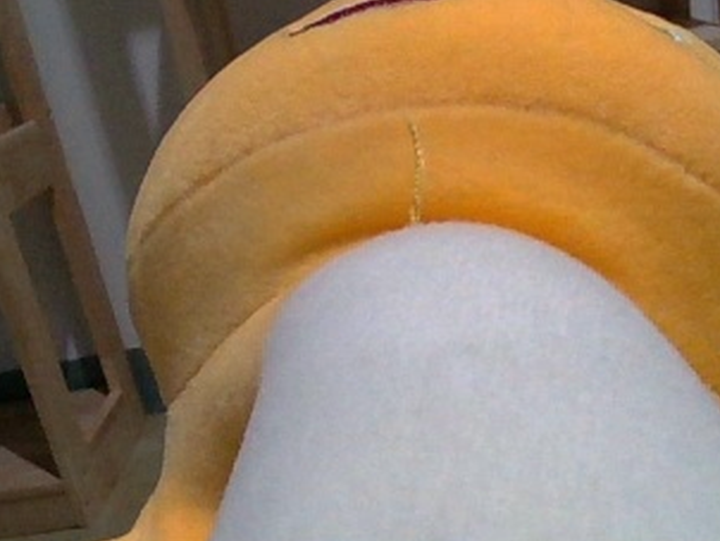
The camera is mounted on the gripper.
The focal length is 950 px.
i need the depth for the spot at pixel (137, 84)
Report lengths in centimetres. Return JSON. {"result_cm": 116.6}
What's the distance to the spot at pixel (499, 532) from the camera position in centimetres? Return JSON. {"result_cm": 7.4}
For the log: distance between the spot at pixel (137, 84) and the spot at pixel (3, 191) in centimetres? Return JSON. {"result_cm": 21.8}
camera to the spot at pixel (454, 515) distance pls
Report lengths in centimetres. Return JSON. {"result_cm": 7.6}
